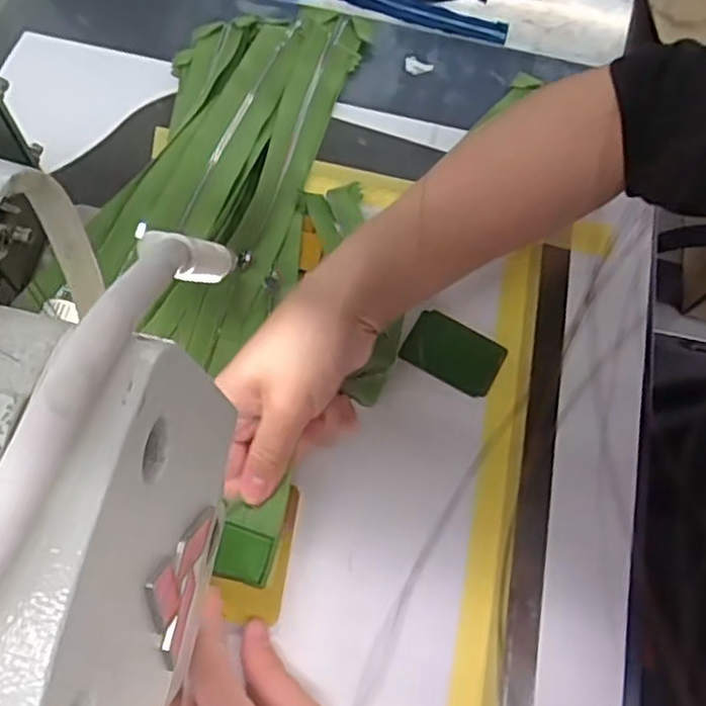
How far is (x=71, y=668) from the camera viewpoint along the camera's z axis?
0.12 metres

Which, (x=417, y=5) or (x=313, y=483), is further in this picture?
(x=417, y=5)

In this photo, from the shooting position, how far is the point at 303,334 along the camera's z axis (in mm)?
313

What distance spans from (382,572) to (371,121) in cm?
28.7

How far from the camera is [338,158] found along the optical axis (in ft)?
1.48

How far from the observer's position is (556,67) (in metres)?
0.49

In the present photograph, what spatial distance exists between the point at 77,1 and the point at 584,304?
40.5 centimetres

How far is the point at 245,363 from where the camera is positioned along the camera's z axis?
1.064 ft

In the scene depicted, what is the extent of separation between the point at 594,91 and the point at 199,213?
0.22m

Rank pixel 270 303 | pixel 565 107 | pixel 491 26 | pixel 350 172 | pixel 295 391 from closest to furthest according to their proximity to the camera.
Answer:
pixel 295 391, pixel 565 107, pixel 270 303, pixel 350 172, pixel 491 26

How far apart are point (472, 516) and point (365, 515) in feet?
0.20

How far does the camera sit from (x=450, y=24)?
0.85 meters

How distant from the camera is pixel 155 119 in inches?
17.96

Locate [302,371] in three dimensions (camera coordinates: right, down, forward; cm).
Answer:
(-2.2, 0.8, 31.2)

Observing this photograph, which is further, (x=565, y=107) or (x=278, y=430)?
(x=565, y=107)

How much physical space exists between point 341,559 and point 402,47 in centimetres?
34.9

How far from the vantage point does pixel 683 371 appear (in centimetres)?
56.9

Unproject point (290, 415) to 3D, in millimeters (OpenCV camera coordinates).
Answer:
(-28, 28, 317)

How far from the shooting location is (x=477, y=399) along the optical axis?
40.0 cm

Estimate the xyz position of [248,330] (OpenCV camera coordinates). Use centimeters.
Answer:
(-5.9, -1.3, 39.4)

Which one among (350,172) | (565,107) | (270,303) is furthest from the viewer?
(350,172)

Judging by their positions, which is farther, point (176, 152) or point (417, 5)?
point (417, 5)

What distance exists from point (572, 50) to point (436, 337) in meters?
0.62
